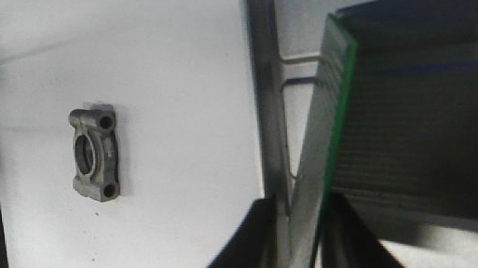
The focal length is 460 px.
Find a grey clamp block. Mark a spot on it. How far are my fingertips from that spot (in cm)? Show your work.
Where the fingertips would meet: pixel (301, 231), depth ≈ 11.7 cm
Grey clamp block: pixel (94, 140), depth ≈ 26.9 cm
Forward = object depth - fingertip depth = 26.9 - 11.7 = 15.2 cm
Right of the fingertips ≈ -11.7 cm
Down from the fingertips ≈ -1.2 cm
Distance = sqrt(forward^2 + right^2 + down^2) = sqrt(15.2^2 + (-11.7)^2 + (-1.2)^2) = 19.2 cm
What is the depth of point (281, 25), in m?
0.170
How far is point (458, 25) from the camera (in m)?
0.125
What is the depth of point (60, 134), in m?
0.328
